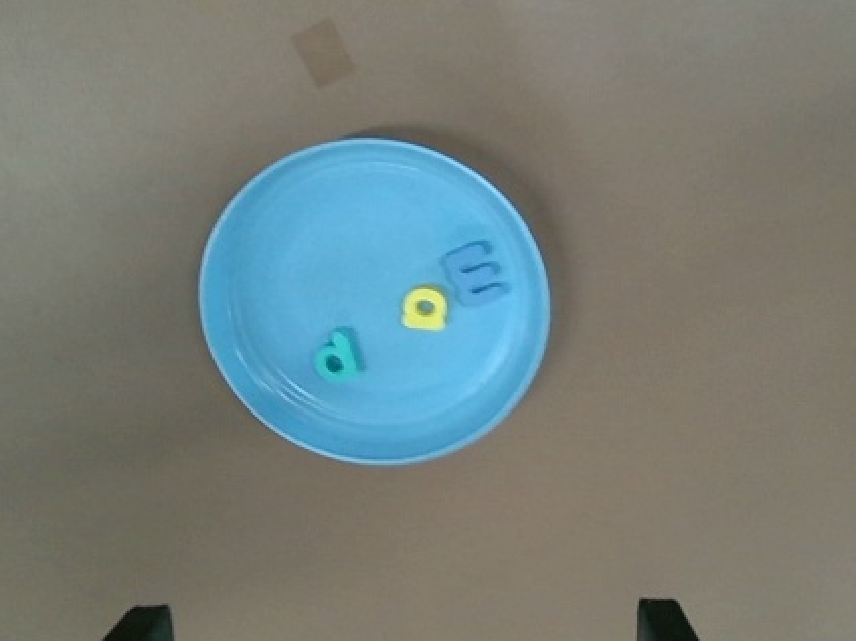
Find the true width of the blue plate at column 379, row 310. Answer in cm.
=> around 19.7 centimetres
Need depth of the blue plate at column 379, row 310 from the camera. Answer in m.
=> around 0.466 metres
